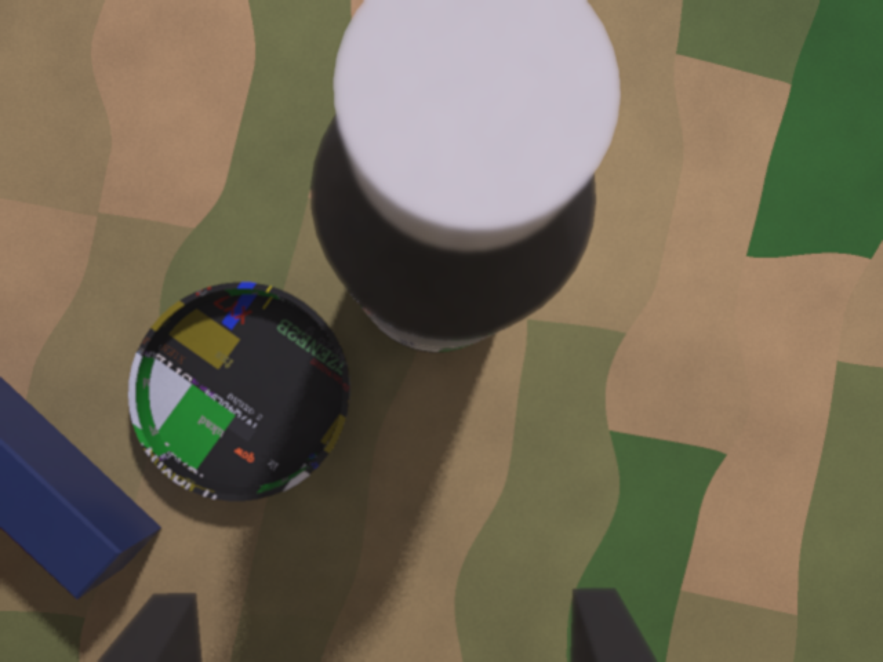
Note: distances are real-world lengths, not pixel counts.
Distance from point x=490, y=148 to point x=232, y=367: 160 mm
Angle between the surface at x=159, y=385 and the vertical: 90°
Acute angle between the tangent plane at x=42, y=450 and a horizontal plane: 90°
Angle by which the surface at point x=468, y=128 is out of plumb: 90°
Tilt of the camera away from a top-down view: 4°
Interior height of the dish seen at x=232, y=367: 9 mm
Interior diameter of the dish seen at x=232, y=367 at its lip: 60 mm
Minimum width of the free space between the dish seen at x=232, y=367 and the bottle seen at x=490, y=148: 12 mm
